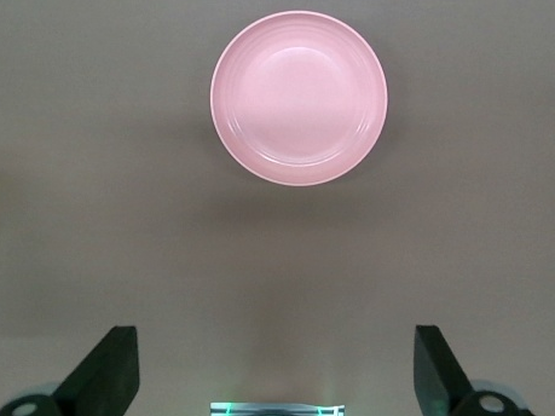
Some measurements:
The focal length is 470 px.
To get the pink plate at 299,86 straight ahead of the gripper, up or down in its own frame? up
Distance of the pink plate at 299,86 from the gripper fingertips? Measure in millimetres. 406 millimetres
